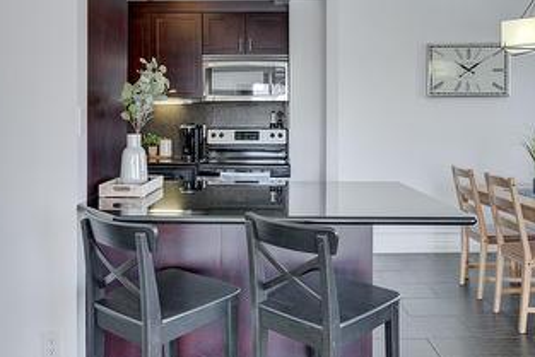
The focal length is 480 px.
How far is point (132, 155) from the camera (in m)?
2.15
